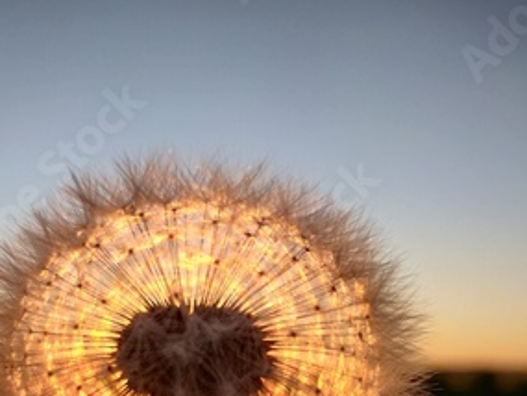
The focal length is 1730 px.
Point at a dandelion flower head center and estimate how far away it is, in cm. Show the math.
Pixel: (193, 352)
Opposite edges: (119, 348), (269, 358)
Span in pixels = sqrt((269 - 119)^2 + (358 - 348)^2) = 150 px
True span ≈ 1.5 cm
Depth = focal length * true span / span in pixels = 1730 * 1.5 / 150 = 17.3 cm
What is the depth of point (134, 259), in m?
0.170
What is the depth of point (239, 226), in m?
0.172
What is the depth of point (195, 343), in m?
0.166
